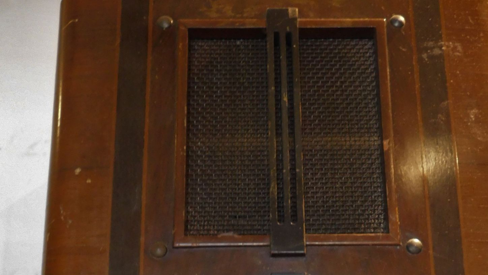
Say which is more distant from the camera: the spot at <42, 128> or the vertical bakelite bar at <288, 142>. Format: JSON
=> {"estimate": "spot at <42, 128>"}
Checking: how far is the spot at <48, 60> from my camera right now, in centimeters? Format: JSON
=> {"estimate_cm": 125.0}
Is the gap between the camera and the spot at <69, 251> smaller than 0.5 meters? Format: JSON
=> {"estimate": false}
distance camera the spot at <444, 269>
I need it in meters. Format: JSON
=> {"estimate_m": 0.949}
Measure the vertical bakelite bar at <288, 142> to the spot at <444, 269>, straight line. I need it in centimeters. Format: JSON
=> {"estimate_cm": 17.8}
